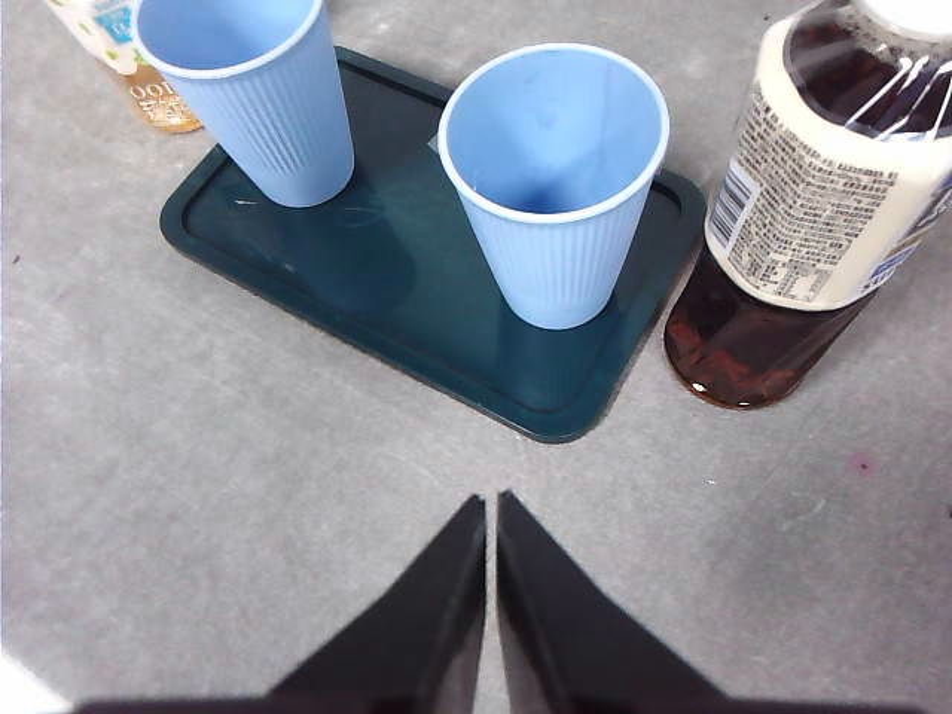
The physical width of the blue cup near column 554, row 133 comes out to 78 mm.
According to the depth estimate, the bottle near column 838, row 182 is 170 mm from the camera.
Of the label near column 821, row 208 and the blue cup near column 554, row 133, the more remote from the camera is the blue cup.
